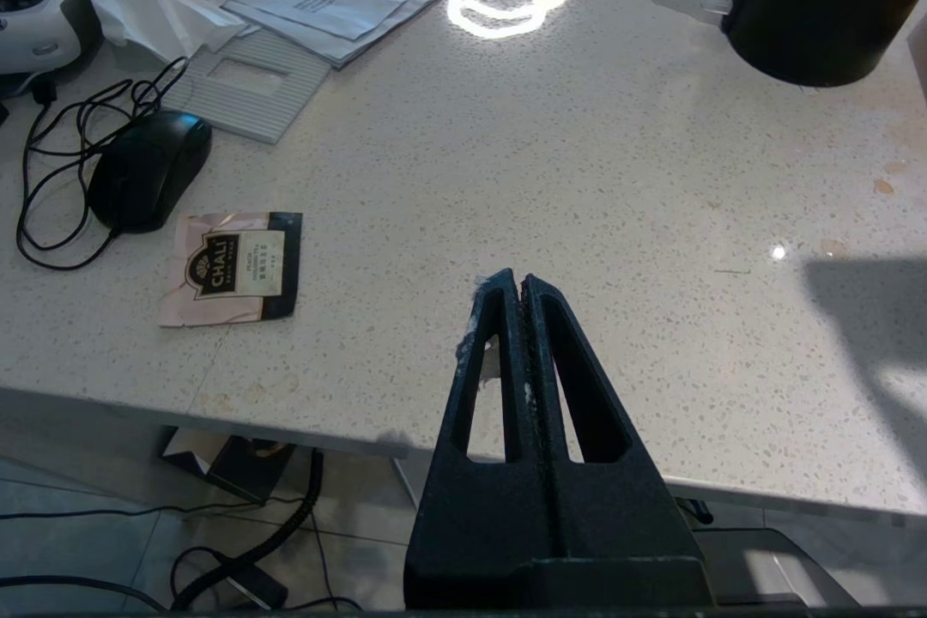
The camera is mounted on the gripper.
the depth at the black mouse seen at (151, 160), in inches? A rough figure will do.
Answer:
Close to 16 in.
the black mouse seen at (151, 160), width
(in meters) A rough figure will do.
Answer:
0.06 m
